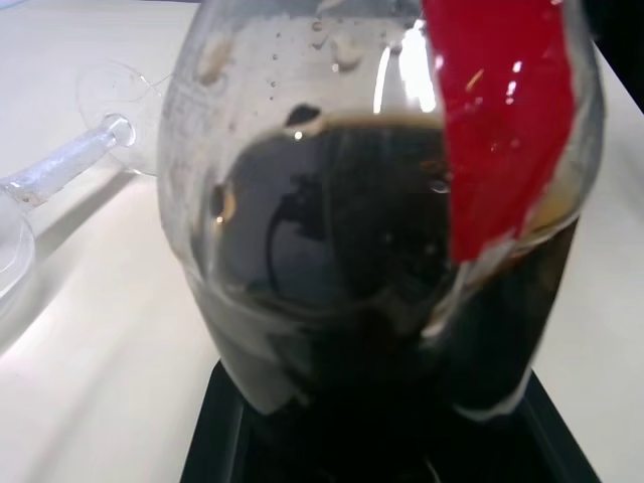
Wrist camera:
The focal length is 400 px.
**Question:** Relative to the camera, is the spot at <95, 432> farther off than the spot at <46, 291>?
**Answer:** nope

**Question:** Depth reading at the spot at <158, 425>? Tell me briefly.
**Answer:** The spot at <158, 425> is at a depth of 15.3cm.

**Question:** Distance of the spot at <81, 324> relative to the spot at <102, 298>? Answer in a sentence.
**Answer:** In the real scene, the spot at <102, 298> and the spot at <81, 324> are separated by 1.6cm, point to point.

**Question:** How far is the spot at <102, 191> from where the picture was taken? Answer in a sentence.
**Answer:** In this image, the depth of the spot at <102, 191> is roughly 25.9cm.

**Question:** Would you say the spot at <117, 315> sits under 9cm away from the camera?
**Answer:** nope

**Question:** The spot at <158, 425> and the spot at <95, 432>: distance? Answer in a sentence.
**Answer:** The distance from the spot at <158, 425> to the spot at <95, 432> is 2.5cm.

